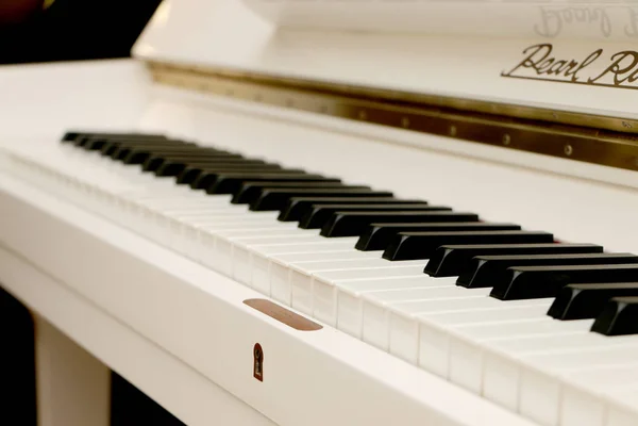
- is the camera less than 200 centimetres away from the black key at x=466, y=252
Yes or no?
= yes
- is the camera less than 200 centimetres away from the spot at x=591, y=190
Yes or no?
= yes
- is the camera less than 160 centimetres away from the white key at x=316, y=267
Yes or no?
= yes
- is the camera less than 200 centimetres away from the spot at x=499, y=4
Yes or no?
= yes
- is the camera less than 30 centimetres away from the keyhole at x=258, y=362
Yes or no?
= no
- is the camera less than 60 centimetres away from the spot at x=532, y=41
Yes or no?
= no
